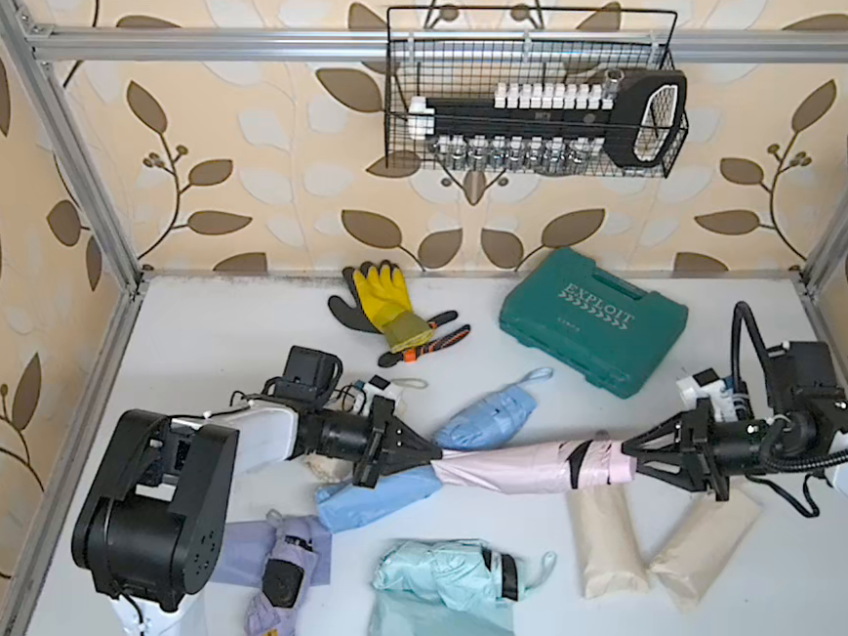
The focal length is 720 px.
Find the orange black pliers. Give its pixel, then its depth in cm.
(389, 358), 110.6 cm
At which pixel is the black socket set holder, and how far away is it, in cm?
(632, 117), 85.3 cm
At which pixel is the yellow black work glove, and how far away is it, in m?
(378, 301), 1.159 m
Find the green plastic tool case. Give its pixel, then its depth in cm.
(562, 307), 112.5 cm
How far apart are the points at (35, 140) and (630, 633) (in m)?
1.024
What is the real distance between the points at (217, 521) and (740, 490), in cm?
68.6
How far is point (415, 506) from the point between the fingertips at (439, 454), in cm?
10.3
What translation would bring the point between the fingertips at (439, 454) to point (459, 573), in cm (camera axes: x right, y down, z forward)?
2.2, 13.5, -4.4
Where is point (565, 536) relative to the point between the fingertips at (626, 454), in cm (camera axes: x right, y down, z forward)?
-4.9, 12.3, 11.2
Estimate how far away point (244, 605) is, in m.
0.862
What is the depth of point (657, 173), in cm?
91.1
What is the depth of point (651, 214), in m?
1.178
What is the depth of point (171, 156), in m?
1.091
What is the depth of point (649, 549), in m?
0.919
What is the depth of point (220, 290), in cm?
122.8
